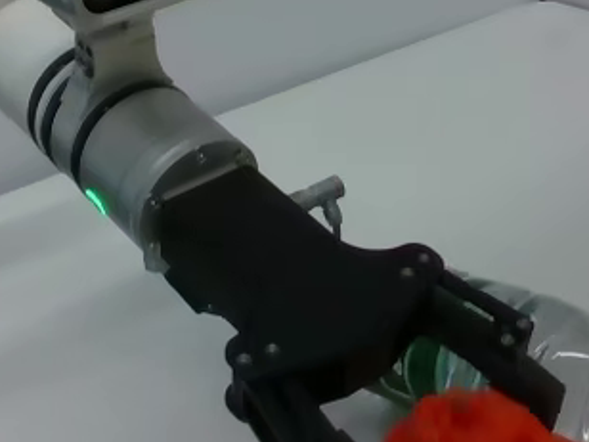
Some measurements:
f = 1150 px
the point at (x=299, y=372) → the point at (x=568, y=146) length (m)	0.39
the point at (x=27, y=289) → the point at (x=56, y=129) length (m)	0.26
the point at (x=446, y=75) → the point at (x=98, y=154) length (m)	0.46
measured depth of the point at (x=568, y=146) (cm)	70
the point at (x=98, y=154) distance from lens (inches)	18
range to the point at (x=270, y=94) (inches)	37
